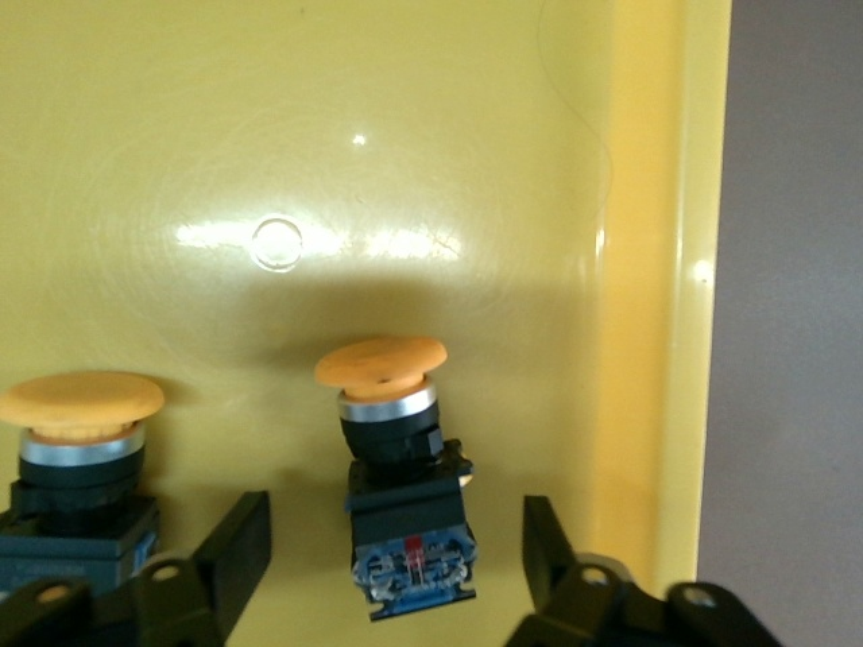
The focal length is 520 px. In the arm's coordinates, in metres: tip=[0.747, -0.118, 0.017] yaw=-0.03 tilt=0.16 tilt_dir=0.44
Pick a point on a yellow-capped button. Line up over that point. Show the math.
Yellow-capped button: at (88, 405)
Going straight down, the gripper lands at: (400, 515)
Offset right in the picture ≈ -0.086 m
Offset up in the picture ≈ 0.039 m
Picture right, in the arm's axes = (cos(yaw), sin(yaw)) = (cos(-0.03), sin(-0.03)) = (1.000, -0.030)
Picture up, in the arm's axes = (-sin(yaw), cos(yaw)) = (0.030, 1.000)
Move = offset right × picture right + offset up × picture up = -0.086 × (1.000, -0.030) + 0.039 × (0.030, 1.000) = (-0.085, 0.042) m
Goal = tip + move = (0.747, -0.118) + (-0.085, 0.042) = (0.662, -0.076) m
Length of the move = √((-0.085)² + 0.042²) = 0.095 m
Lined up already (within 0.02 m)? 0.095 ≥ 0.02, so no
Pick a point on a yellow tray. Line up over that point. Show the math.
Yellow tray: at (483, 175)
Going straight down, the gripper lands at: (400, 515)
Offset right in the picture ≈ 0.029 m
Offset up in the picture ≈ 0.108 m
Picture right, in the arm's axes = (cos(yaw), sin(yaw)) = (cos(-0.03), sin(-0.03)) = (1.000, -0.030)
Picture up, in the arm's axes = (-sin(yaw), cos(yaw)) = (0.030, 1.000)
Move = offset right × picture right + offset up × picture up = 0.029 × (1.000, -0.030) + 0.108 × (0.030, 1.000) = (0.032, 0.107) m
Goal = tip + move = (0.747, -0.118) + (0.032, 0.107) = (0.779, -0.011) m
Length of the move = √(0.032² + 0.107²) = 0.112 m
Lined up already (within 0.02 m)? 0.112 ≥ 0.02, so no
